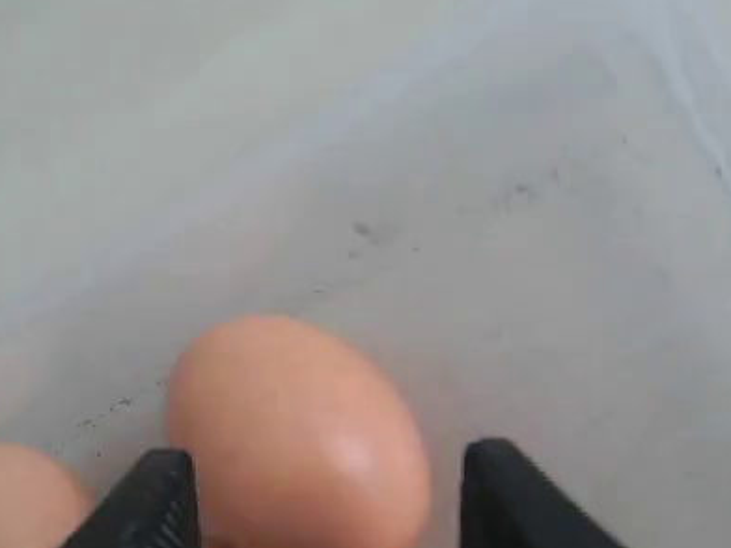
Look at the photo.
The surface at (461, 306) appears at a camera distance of 0.21 metres.
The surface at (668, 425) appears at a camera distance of 0.19 metres.
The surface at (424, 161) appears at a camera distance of 0.22 metres.
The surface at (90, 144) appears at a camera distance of 0.25 metres.
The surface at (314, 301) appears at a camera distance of 0.22 metres.
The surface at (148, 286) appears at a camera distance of 0.24 metres.
